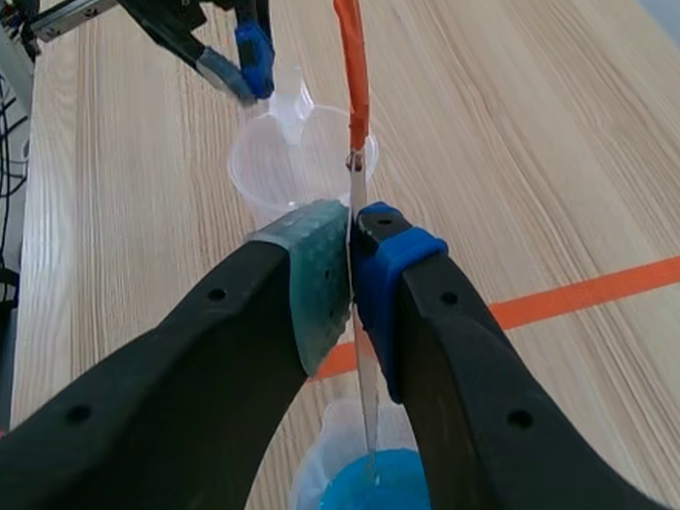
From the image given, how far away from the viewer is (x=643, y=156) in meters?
0.482

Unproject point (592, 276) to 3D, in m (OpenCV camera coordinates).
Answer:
(0.185, 0.016, 0.426)

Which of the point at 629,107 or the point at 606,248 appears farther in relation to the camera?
the point at 629,107

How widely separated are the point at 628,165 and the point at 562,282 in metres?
0.135

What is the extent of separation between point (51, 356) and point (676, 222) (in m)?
0.461

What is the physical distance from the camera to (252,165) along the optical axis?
0.396 meters

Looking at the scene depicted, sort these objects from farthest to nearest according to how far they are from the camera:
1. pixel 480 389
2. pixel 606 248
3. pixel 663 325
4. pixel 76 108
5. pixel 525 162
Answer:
1. pixel 76 108
2. pixel 525 162
3. pixel 606 248
4. pixel 663 325
5. pixel 480 389

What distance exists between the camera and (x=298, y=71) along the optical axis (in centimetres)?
56.3

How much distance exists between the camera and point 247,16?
278 mm

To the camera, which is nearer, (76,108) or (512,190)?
(512,190)

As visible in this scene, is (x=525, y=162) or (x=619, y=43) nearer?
(x=525, y=162)

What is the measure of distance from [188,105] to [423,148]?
213 millimetres

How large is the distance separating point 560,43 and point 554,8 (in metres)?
0.059

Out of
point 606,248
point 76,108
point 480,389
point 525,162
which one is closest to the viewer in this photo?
point 480,389

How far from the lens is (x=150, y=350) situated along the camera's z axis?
0.257 ft

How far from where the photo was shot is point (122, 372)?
75 mm

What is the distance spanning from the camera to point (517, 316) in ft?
1.355

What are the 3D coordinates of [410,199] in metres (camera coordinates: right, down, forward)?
(0.057, -0.044, 0.475)

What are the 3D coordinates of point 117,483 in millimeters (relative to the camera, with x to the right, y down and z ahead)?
(-23, 23, 66)

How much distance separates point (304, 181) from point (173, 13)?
0.143 metres

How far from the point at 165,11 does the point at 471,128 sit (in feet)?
0.974

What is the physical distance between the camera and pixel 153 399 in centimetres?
7.1

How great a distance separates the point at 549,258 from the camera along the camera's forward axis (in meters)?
0.437
